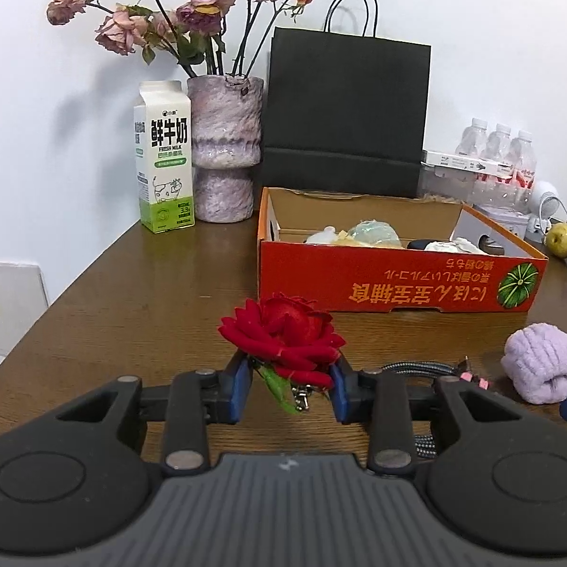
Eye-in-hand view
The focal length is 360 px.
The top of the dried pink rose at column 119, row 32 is 32.5 centimeters above the table.
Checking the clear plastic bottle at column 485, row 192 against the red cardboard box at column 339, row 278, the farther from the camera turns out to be the clear plastic bottle.
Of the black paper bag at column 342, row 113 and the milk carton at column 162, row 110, the milk carton is less tall.
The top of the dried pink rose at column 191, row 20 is 32.8 centimeters above the table.
